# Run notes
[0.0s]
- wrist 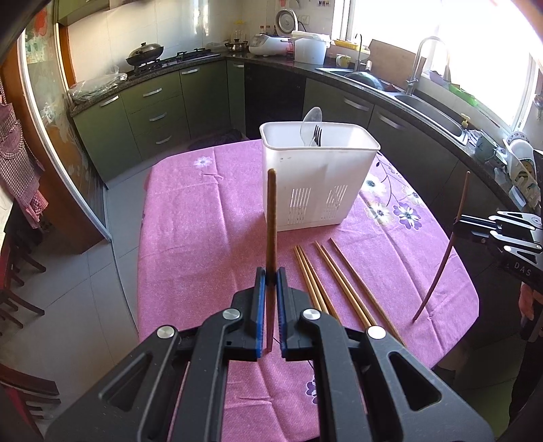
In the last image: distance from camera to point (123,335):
77 centimetres
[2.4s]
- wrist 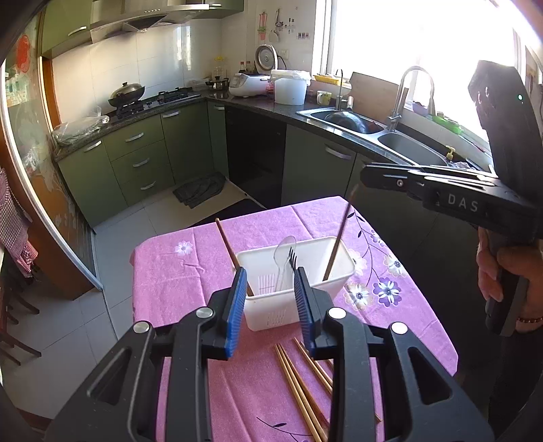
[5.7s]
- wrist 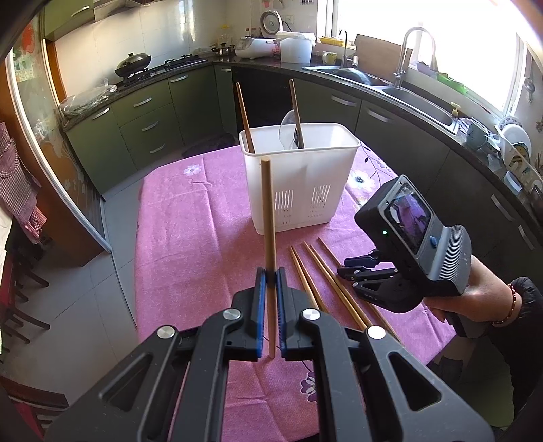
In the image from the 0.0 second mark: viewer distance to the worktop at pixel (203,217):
35 centimetres
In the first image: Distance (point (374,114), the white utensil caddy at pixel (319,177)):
70 centimetres
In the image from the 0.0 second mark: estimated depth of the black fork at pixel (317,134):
25 centimetres
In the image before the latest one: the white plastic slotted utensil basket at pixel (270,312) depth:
26 centimetres
